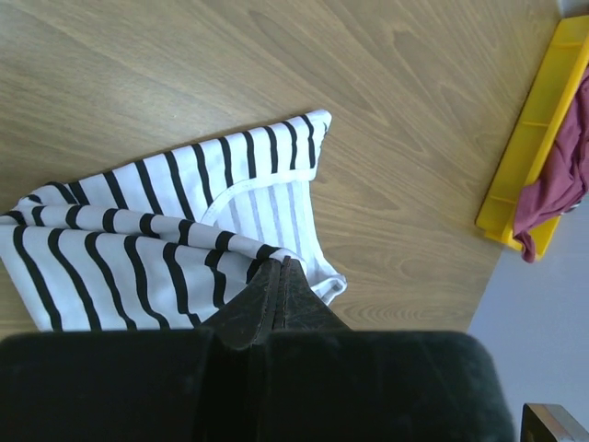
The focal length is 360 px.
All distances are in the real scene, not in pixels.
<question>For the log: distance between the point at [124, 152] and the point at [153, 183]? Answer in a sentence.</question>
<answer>A straight line from the point at [124, 152] to the point at [153, 183] would be 24 mm long.</answer>
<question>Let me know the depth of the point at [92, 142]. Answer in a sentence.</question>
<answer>In this image, the depth of the point at [92, 142] is roughly 201 mm.</answer>
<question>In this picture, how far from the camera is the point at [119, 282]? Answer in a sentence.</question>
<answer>Measured from the camera, the point at [119, 282] is 199 mm away.</answer>
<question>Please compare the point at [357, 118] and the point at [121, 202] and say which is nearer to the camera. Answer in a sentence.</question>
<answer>Of the point at [357, 118] and the point at [121, 202], the lower depth value goes to the point at [121, 202].</answer>
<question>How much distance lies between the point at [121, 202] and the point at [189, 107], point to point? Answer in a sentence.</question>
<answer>Measured in 3D, the distance from the point at [121, 202] to the point at [189, 107] is 73 mm.</answer>
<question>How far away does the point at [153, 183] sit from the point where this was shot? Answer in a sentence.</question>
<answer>In camera coordinates, the point at [153, 183] has a depth of 222 mm.</answer>
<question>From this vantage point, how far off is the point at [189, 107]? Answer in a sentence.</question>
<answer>Seen from the camera, the point at [189, 107] lies at a depth of 230 mm.</answer>
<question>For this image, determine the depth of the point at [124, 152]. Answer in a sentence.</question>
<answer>As far as I can tell, the point at [124, 152] is 214 mm from the camera.</answer>
